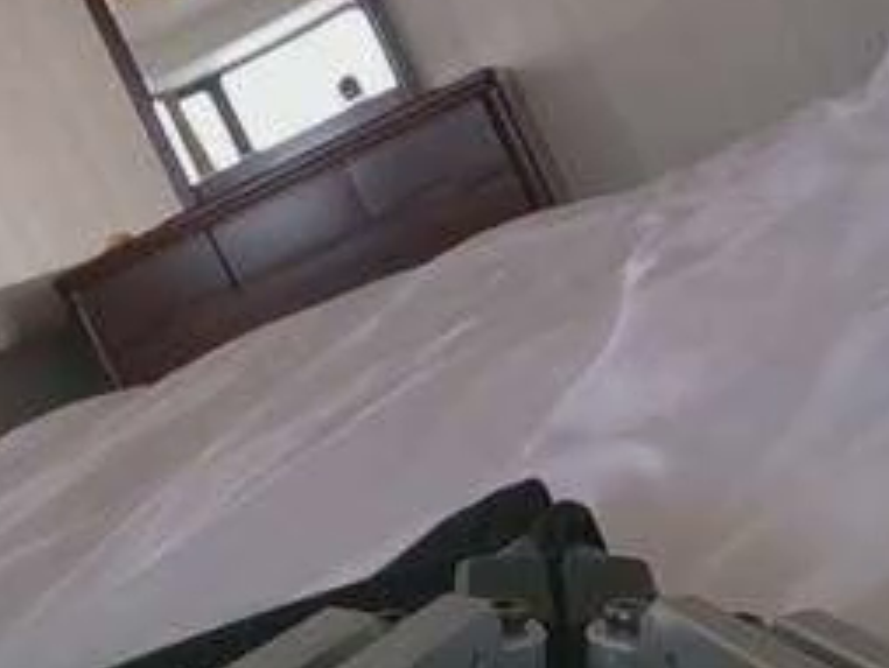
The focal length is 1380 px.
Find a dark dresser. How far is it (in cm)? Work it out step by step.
Pixel: (446, 166)
Opposite edges: (86, 331), (525, 129)
Span in the image = √((525 - 86)² + (331 - 129)²) = 483 px
Real span ≈ 114.1 cm
Depth = focal length × real span / span in the image = 1380 × 114.1 / 483 = 326.0 cm
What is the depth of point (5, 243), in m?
3.722
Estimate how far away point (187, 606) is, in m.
0.500
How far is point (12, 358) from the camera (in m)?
3.108
